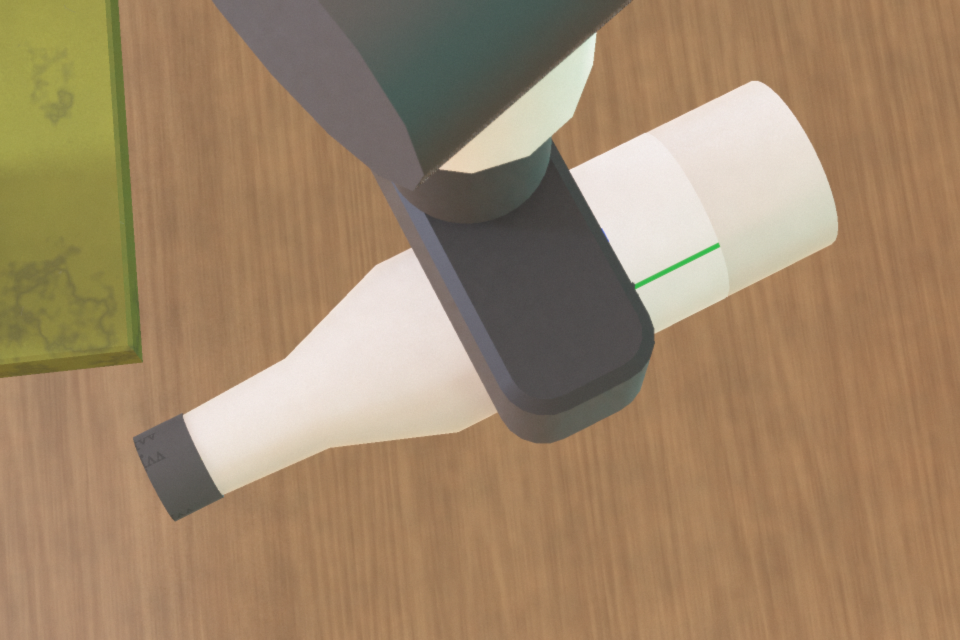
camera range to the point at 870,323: 173.3 cm
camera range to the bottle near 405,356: 56.0 cm
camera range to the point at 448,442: 170.2 cm
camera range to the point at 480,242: 43.2 cm
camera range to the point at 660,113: 178.6 cm
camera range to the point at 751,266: 58.2 cm
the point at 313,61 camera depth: 30.4 cm
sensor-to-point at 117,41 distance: 85.1 cm
